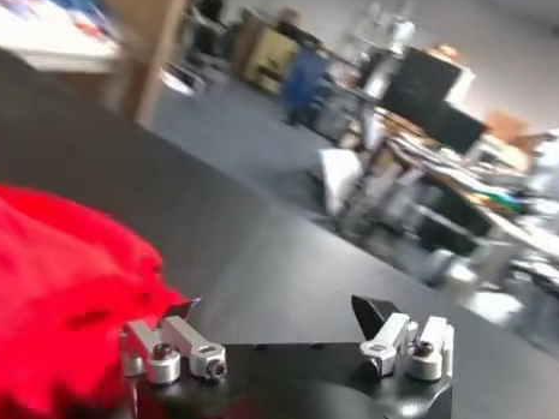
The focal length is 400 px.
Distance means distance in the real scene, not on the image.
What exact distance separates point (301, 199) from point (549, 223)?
1880mm

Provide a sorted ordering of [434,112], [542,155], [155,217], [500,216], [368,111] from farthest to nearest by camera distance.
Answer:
1. [368,111]
2. [542,155]
3. [434,112]
4. [500,216]
5. [155,217]

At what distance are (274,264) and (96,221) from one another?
19.5cm

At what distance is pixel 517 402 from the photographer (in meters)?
0.38

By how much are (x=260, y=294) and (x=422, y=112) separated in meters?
1.85

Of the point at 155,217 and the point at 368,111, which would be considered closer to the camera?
the point at 155,217

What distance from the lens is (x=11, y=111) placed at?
1.351ft

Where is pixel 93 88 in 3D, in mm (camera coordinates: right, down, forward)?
(-533, -347, 1106)

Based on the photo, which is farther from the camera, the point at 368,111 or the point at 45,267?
the point at 368,111

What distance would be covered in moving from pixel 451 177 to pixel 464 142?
2.08 metres

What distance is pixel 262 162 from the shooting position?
3.54 metres

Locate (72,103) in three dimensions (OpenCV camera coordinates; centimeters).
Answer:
(-27.0, -13.8, 50.4)

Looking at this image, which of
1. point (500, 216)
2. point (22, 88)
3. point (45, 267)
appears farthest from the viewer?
point (500, 216)

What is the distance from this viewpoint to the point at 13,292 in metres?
0.19

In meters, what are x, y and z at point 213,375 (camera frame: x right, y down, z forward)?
(-0.024, 0.059, 0.139)

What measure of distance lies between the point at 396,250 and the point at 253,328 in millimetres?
2996

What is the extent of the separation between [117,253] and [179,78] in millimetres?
4737

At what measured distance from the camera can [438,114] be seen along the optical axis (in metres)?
1.91

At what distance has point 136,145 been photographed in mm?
487

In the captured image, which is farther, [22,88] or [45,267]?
[22,88]

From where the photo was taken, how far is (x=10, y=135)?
37.0 cm

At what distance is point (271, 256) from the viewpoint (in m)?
0.41

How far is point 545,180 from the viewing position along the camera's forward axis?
2.41 m
